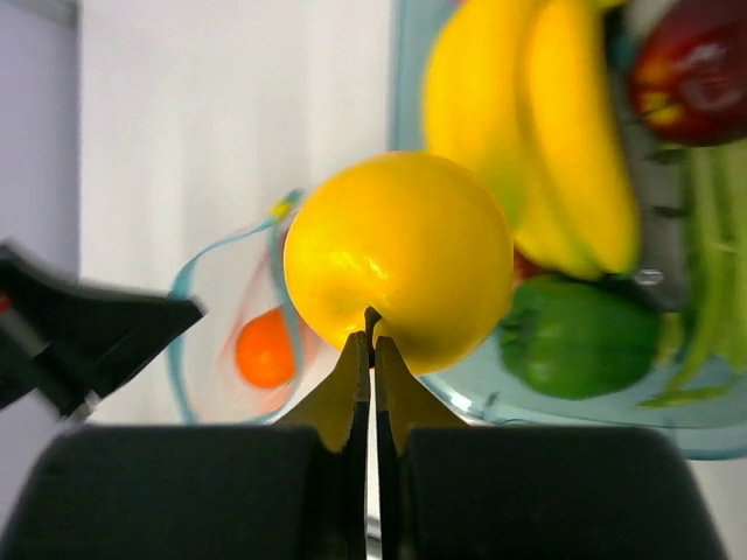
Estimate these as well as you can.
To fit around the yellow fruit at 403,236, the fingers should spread 8 cm.
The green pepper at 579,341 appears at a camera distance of 26 cm.
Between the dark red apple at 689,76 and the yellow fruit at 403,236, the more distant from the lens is the dark red apple.
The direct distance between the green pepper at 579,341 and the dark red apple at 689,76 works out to 14 cm.
